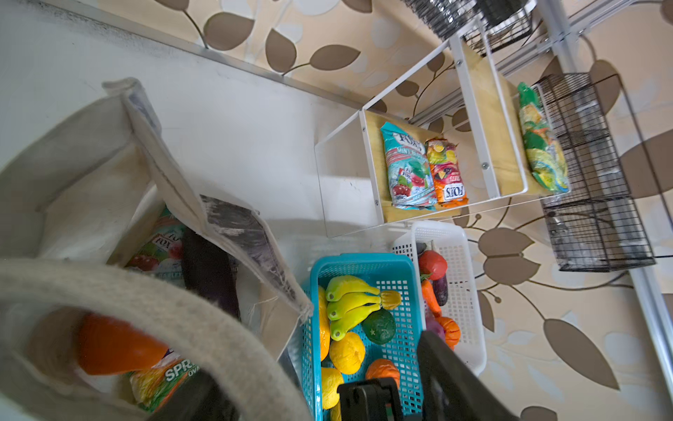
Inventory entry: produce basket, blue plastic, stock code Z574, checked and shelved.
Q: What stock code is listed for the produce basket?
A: Z574
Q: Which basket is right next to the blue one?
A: The white basket
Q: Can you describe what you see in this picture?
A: I see an open cloth bag holding packets and produce, beside a blue basket and a white basket of fruit and vegetables, with packets on a small shelf and a leaf-patterned backdrop.
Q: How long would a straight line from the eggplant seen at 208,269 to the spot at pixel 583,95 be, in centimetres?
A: approx 78.5 centimetres
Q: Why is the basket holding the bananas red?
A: The basket holding the bananas is blue, not red.
